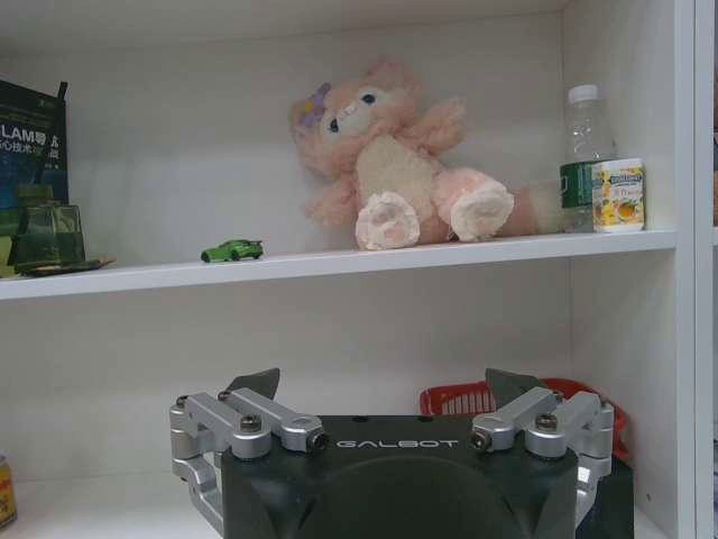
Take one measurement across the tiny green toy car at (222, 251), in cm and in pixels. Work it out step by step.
Real size ≈ 8.0 cm
Edge pixels: (200, 253), (263, 248)
Size in the image = √((263 − 200)² + (253 − 248)²) = 63 px
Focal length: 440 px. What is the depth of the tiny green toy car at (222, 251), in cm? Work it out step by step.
Distance = focal length × real size / size in the image = 440 × 8.0 / 63 = 55.9 cm
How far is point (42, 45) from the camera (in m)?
0.627
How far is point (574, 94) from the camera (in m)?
0.542
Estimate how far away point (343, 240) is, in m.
0.684
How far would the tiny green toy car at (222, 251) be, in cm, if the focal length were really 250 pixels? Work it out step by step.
Distance = focal length × real size / size in the image = 250 × 8.0 / 63 = 31.7 cm
